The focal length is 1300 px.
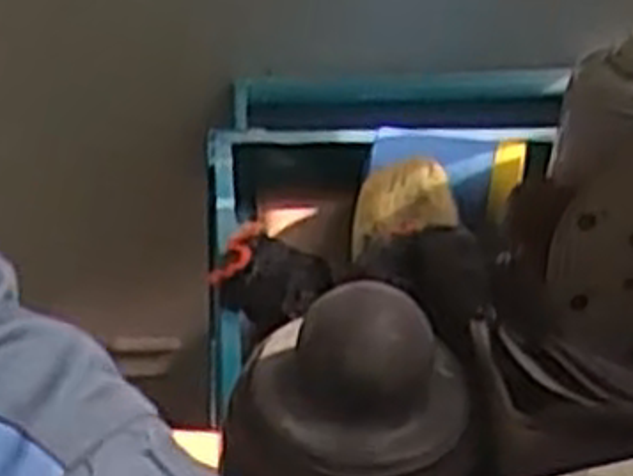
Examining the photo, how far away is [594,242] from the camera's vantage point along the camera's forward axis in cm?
65.8

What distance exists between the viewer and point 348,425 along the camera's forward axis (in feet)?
1.789

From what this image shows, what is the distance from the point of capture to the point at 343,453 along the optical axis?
1.791ft

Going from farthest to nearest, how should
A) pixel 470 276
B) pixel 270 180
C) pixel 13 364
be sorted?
pixel 270 180 > pixel 470 276 > pixel 13 364

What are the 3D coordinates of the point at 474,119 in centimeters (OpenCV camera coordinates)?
(9.5, -7.1, 80.8)

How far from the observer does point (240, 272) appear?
68.7cm

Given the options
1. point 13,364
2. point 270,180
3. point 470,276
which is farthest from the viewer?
point 270,180

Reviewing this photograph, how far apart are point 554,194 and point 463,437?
156 millimetres

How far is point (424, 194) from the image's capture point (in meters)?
0.733

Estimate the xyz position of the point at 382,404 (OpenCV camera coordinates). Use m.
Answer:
(0.027, 0.069, 0.543)

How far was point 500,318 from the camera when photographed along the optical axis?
0.609m

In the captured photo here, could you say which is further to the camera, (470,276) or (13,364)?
(470,276)

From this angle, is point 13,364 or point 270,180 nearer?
point 13,364

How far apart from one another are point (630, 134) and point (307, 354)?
199 millimetres

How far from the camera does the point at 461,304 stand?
0.608 metres

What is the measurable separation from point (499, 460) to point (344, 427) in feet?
0.213

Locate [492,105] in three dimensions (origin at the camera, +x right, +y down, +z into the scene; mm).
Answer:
(109, -82, 832)

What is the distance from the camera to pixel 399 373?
55.0cm

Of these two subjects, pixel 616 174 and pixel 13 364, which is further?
pixel 616 174

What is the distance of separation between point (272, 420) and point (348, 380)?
39mm

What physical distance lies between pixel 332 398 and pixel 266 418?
32 mm

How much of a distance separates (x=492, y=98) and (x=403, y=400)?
0.348 m

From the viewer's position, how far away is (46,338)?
332mm
